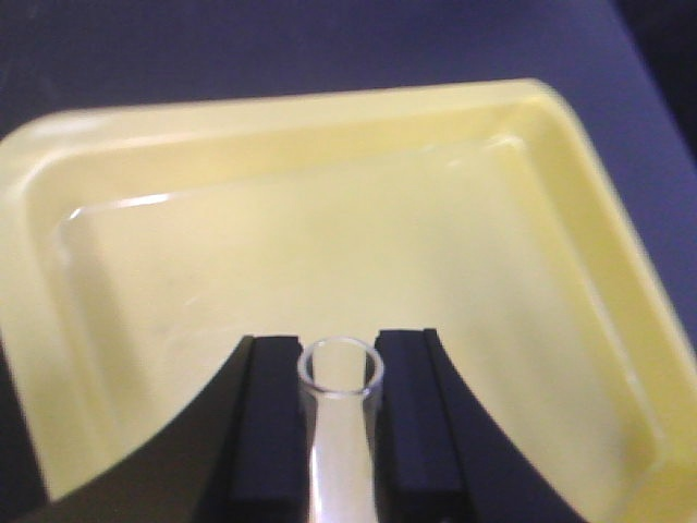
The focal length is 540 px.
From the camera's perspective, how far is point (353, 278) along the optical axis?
0.869 feet

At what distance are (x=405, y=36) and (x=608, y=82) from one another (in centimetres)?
23.2

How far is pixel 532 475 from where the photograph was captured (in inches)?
3.04

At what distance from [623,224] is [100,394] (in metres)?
0.313

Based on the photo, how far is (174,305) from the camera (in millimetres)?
215

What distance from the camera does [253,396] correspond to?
0.102 meters

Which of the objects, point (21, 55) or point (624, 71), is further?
point (624, 71)

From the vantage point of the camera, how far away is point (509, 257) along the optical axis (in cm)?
33.3

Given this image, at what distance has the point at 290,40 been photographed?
29.4 cm

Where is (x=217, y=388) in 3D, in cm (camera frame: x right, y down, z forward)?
(-2.2, 2.8, 10.0)

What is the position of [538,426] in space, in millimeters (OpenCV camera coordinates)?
(111, 103, 298)

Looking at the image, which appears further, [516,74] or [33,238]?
[516,74]

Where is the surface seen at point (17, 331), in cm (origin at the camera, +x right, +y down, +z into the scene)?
(-9.4, 2.7, 15.9)

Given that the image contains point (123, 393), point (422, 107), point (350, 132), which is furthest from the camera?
point (422, 107)

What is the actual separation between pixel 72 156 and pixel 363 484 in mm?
146

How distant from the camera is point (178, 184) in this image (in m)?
0.227

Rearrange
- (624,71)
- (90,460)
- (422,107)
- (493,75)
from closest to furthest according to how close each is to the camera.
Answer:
(90,460) → (422,107) → (493,75) → (624,71)

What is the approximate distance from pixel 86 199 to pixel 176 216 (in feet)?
0.116

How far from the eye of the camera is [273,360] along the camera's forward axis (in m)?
0.117

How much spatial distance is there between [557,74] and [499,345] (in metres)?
0.247

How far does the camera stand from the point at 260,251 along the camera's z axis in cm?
24.2

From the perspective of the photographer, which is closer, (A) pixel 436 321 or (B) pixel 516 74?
(A) pixel 436 321

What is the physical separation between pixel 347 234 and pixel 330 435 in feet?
0.569
